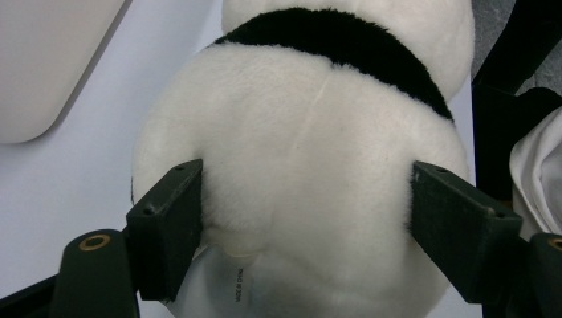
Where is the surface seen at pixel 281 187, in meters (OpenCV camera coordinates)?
(0.000, 0.009, 0.095)

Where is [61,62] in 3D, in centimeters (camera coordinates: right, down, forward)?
(-17.2, -7.6, 22.4)

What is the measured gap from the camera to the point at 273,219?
0.095m

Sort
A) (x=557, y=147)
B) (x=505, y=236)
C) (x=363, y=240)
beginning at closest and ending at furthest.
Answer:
(x=505, y=236)
(x=363, y=240)
(x=557, y=147)

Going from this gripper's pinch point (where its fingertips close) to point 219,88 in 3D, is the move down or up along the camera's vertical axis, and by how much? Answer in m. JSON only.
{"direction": "up", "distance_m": 0.032}

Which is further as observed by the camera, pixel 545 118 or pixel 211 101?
pixel 545 118

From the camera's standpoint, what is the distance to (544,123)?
0.280 m

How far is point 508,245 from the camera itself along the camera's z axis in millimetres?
63

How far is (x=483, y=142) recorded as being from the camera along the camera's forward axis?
31.3 cm

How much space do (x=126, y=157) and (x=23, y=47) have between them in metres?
0.097

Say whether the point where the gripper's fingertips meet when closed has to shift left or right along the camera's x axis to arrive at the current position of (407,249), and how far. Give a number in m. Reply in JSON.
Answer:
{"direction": "right", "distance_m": 0.032}

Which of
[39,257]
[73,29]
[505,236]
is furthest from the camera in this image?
[73,29]

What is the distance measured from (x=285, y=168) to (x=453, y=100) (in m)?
0.183

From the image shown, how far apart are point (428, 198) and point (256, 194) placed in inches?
2.09

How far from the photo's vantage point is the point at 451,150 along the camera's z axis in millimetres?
99

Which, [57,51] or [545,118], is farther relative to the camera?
[545,118]

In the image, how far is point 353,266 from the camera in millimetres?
91

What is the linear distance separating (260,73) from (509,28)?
42.8 cm

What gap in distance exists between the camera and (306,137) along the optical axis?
9.6 cm

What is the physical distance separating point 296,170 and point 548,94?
0.384m

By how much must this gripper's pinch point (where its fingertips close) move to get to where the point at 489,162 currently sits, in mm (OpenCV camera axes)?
(208, -4, 185)

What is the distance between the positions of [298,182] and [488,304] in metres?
0.058

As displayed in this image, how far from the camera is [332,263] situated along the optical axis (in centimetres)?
9.2

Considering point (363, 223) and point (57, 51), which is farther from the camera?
point (57, 51)

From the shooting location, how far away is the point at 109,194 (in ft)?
0.698

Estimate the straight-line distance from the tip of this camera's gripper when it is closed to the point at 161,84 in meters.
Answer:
0.186

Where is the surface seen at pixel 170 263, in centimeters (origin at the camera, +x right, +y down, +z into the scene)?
(-2.7, 2.5, 6.9)
